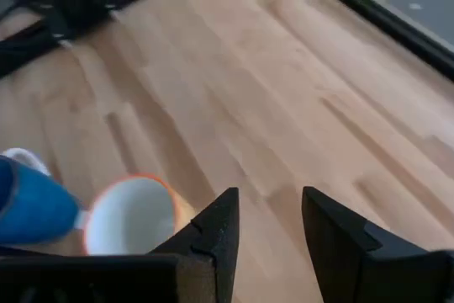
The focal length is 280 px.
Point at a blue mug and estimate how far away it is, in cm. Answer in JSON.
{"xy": [26, 209], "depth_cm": 27.2}
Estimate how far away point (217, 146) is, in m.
0.362
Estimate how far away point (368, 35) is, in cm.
39.3
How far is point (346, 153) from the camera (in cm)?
32.5
